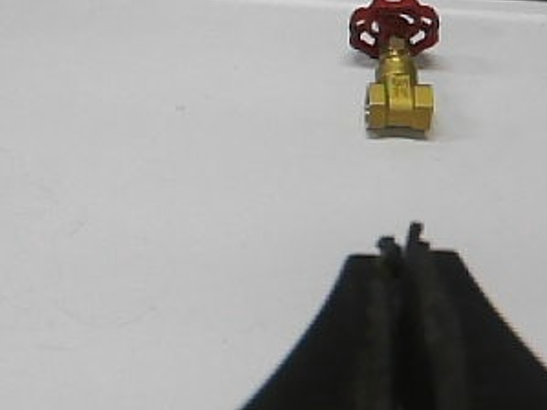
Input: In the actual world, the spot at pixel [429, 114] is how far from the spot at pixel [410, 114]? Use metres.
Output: Around 0.010 metres.
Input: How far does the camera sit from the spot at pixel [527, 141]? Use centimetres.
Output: Around 47.5 centimetres.
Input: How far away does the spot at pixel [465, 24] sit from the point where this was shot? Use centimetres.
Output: Around 54.4 centimetres.
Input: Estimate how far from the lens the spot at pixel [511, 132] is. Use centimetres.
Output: Around 48.0 centimetres.
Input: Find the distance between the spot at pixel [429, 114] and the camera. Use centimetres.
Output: Around 46.6 centimetres.
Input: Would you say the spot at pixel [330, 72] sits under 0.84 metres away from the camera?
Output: Yes.
